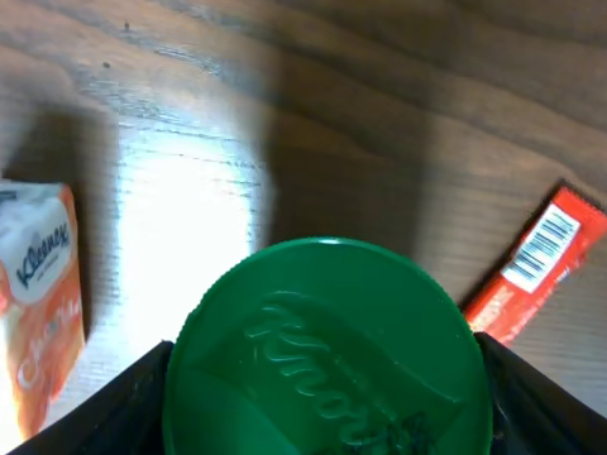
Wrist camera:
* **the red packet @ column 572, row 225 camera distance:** 15.7 cm
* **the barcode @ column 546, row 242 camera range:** 15.7 cm
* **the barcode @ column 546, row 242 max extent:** 3.3 cm
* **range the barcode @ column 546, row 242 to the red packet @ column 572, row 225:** 1.2 cm
